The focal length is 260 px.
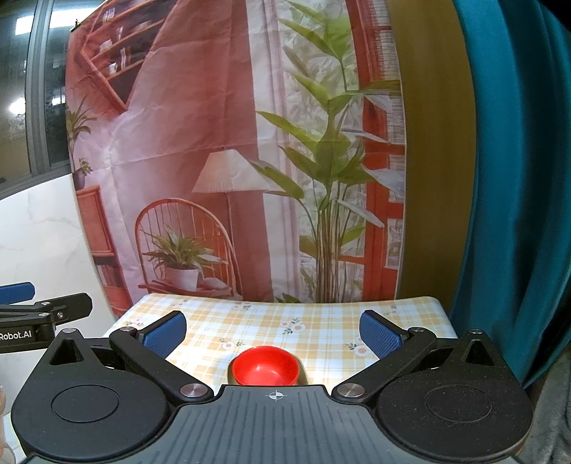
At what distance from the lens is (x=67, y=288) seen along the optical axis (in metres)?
1.03

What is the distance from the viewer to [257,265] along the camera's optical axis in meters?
0.82

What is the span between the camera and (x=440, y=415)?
41mm

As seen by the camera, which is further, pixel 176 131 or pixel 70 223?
pixel 70 223

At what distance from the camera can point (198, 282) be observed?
0.90m

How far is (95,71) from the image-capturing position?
66.8 cm

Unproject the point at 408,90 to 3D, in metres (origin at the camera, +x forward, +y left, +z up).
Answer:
(0.524, -0.343, 0.401)

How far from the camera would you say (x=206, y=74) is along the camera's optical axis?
24.17 inches

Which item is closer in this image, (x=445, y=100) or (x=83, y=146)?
(x=445, y=100)

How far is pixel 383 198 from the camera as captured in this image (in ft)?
2.10

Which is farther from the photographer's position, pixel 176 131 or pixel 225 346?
pixel 176 131

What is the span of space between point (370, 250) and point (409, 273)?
0.482 ft

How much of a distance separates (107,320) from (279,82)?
1384 mm

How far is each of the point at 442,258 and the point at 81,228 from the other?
4.903 feet

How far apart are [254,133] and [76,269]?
1.09m

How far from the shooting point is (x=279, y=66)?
1.869 ft

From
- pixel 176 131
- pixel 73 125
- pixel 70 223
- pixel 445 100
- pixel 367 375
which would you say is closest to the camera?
pixel 367 375

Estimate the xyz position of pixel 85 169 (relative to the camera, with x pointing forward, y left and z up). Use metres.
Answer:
(0.840, 0.744, 0.317)

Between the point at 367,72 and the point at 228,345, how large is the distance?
29.38 inches

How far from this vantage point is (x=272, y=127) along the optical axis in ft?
2.10

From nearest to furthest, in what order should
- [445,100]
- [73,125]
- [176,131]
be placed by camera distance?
[445,100], [176,131], [73,125]

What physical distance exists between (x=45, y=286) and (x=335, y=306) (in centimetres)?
127.2

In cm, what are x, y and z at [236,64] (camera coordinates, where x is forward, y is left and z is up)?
(58.9, 9.7, 49.3)
